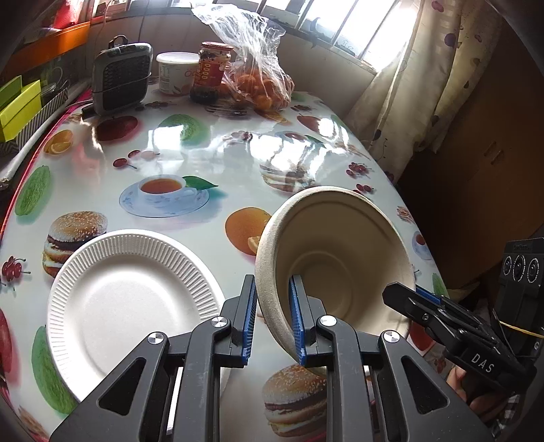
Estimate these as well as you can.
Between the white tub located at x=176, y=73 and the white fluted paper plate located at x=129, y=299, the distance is 16.8 inches.
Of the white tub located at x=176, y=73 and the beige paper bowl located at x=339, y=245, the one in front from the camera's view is the beige paper bowl.
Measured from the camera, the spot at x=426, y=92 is 16.1 inches away.
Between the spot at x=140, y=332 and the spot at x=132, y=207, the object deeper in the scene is the spot at x=132, y=207.
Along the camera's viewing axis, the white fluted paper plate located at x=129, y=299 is 5.7 inches out.
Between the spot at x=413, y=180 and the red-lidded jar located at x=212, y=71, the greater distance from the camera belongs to the spot at x=413, y=180.
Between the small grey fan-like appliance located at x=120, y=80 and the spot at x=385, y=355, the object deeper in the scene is the small grey fan-like appliance located at x=120, y=80.
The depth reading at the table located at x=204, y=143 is 11.6 inches.
